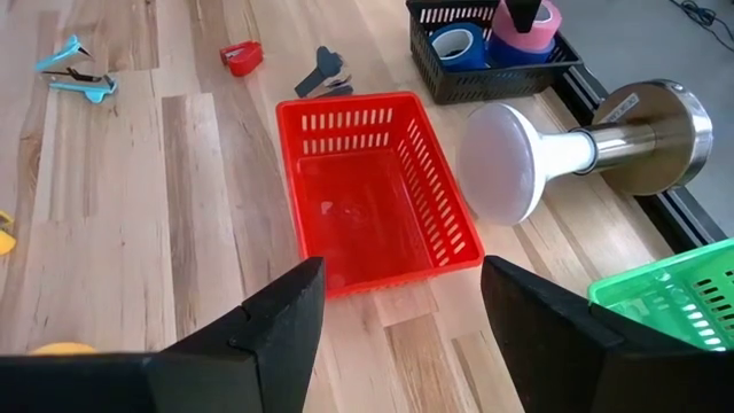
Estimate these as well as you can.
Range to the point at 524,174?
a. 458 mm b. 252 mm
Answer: b
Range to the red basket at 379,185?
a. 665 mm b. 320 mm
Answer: b
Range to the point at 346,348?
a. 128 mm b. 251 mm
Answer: b
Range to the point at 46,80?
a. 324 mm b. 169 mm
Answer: a
